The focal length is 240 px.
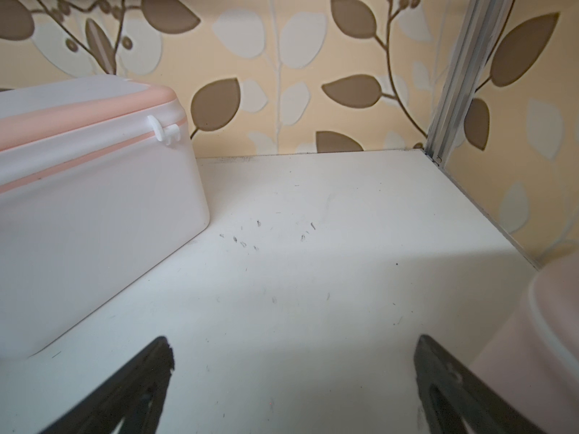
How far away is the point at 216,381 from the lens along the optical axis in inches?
7.39

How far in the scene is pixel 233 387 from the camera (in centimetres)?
18.4

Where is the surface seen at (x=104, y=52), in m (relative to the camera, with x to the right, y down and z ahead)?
(-0.306, -0.253, 0.395)

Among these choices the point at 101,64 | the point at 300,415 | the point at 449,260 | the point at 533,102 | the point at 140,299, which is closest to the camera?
the point at 300,415

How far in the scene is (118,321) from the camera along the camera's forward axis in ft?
0.742

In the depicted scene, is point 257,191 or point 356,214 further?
point 257,191

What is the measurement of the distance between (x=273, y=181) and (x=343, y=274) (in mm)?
207

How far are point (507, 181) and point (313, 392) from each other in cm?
38.0

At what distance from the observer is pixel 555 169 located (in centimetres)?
28.1

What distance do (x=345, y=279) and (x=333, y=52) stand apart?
37.4 centimetres

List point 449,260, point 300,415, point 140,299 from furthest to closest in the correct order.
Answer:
1. point 449,260
2. point 140,299
3. point 300,415

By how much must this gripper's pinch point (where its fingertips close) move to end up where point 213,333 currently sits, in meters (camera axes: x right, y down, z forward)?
(-0.067, 0.046, 0.119)

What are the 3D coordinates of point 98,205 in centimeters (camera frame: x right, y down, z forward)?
(-15.7, -0.9, 19.9)

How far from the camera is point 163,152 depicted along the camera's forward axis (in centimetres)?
23.0

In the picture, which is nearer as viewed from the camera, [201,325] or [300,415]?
[300,415]

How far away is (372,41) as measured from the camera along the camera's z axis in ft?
1.369

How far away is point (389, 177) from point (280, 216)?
0.664 ft

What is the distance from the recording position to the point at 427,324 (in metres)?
0.216

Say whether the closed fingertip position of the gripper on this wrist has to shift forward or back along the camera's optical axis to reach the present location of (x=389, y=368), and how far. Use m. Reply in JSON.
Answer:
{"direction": "forward", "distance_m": 0.095}

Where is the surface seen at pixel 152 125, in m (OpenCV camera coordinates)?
(-0.121, -0.076, 0.214)

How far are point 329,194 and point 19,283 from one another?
33.2 centimetres

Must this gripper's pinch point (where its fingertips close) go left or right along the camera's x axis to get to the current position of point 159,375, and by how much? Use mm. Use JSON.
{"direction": "left", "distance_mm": 48}

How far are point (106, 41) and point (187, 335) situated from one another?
17.79 inches

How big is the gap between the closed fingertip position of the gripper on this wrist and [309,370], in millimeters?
115

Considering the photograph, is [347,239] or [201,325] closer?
[201,325]

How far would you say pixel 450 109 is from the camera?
436 mm

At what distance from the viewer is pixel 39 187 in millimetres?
165
